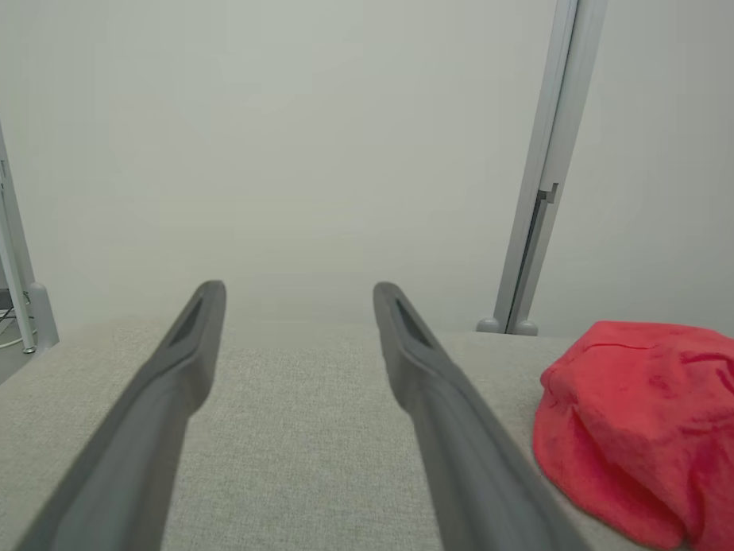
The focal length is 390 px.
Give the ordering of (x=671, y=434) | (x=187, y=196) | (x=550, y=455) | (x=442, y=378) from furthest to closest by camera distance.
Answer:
1. (x=187, y=196)
2. (x=550, y=455)
3. (x=671, y=434)
4. (x=442, y=378)

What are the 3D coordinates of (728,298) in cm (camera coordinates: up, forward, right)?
(-4.1, 76.9, 65.2)

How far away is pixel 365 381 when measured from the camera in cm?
36.6

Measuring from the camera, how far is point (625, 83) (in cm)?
63.6

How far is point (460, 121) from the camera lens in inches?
25.76

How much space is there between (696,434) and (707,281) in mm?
677

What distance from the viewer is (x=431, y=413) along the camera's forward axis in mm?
72

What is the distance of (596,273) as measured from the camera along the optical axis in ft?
2.476

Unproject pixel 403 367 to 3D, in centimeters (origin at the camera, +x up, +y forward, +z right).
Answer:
(-1.9, 8.3, 0.7)

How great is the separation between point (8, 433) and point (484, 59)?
74.6 centimetres

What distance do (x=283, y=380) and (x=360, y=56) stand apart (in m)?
0.522

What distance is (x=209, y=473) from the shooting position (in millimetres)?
254

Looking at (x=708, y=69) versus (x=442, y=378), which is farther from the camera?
(x=708, y=69)

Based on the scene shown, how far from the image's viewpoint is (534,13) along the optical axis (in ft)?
1.965

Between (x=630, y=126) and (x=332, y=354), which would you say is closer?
(x=332, y=354)

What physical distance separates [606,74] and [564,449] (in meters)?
0.602

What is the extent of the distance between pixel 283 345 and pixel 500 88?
0.528 metres

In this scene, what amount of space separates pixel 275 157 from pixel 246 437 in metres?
0.514

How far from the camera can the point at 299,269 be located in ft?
2.474

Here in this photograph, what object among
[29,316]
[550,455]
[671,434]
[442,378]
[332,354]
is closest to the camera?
[442,378]

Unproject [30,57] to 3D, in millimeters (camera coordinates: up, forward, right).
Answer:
(393, 594, -598)

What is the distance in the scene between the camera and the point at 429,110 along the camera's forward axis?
0.648m

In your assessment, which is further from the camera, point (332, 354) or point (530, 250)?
point (530, 250)
